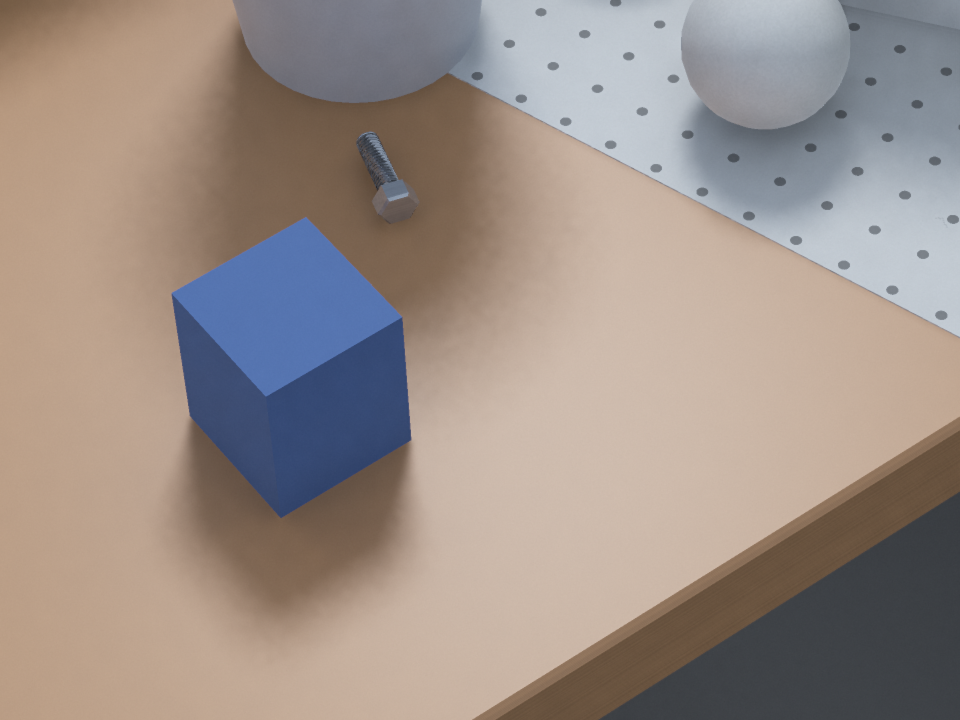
Give me the range from the camera to the bolt near (389, 189).
=> 34.3 inches.
What's the depth to the spot at pixel (152, 310)?
=> 33.9 inches.
Please determine how far apart the block near (293, 366) and the bolt near (389, 189) are.
=> 3.6 inches.
I want to know how far the spot at pixel (358, 398) is from the camera.
=> 31.9 inches.
What is the distance between the camera and the spot at pixel (418, 327)?
=> 33.7 inches.
What's the depth of the ball near (765, 58) in this frame?
=> 33.9 inches.
